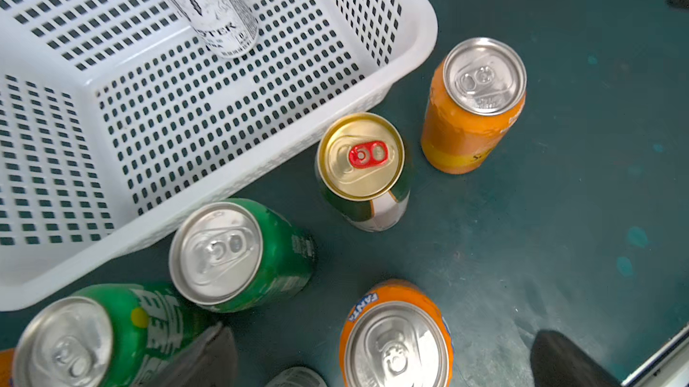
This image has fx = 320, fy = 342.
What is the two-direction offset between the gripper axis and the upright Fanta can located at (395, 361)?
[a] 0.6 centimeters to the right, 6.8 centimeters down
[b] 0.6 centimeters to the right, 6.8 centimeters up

a

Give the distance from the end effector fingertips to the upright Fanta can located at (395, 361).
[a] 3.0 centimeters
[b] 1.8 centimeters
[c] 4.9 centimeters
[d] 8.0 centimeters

d

